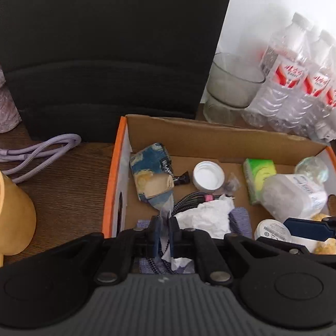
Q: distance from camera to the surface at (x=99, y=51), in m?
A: Roughly 0.16 metres.
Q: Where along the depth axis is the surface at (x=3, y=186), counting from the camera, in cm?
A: Roughly 14 centimetres.
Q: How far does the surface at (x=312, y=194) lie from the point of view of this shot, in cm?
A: Roughly 18 centimetres.
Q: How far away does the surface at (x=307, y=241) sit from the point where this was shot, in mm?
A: Roughly 178 millimetres.
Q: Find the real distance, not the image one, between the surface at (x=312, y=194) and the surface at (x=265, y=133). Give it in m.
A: Roughly 0.10 metres.
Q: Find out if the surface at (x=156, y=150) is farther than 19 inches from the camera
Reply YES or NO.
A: NO.
